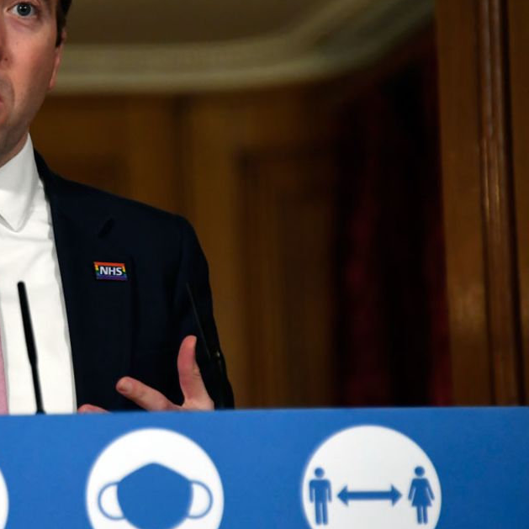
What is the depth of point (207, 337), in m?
2.34
